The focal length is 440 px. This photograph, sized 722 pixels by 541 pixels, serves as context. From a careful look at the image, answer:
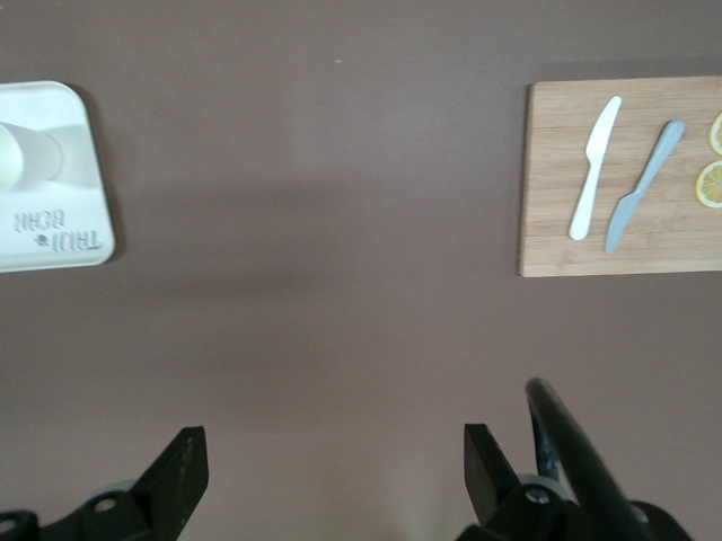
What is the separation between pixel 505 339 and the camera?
0.607 metres

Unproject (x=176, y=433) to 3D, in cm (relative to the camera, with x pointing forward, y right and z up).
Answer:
(63.9, -27.6, -23.8)

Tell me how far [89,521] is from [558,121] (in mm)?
568

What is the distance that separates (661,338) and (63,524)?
27.81 inches

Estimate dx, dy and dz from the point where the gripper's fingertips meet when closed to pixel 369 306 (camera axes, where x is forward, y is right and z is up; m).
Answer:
(0.427, 0.019, 0.014)

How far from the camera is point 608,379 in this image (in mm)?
625

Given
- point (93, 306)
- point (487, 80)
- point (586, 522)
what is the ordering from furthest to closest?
point (93, 306)
point (487, 80)
point (586, 522)

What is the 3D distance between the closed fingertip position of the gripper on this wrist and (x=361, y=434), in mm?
513

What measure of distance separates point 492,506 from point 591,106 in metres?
0.534

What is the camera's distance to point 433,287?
0.586 metres

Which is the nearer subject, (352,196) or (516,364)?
(352,196)

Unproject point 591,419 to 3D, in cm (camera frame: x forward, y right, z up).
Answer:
(64.2, 33.8, -21.9)

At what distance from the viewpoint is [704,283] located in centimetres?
58.9

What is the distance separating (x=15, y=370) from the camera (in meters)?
0.608

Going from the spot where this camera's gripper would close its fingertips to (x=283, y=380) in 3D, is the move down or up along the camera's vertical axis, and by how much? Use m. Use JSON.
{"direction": "down", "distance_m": 0.094}

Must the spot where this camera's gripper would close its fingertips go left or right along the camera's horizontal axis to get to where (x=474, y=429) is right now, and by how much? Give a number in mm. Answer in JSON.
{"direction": "right", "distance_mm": 47}

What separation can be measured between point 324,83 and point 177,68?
0.568 ft

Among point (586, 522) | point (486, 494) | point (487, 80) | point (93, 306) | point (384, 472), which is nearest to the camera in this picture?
point (586, 522)

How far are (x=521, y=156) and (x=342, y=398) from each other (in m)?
0.407

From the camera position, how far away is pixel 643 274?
583 mm

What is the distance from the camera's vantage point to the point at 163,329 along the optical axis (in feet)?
1.954

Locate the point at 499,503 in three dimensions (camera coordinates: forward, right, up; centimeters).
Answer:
(11.2, 3.5, -6.0)

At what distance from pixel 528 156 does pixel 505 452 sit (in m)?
0.433

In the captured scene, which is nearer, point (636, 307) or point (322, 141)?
point (322, 141)

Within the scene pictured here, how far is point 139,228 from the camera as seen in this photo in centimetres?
55.9

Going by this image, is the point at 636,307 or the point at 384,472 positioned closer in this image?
the point at 636,307

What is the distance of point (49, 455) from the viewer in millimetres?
646
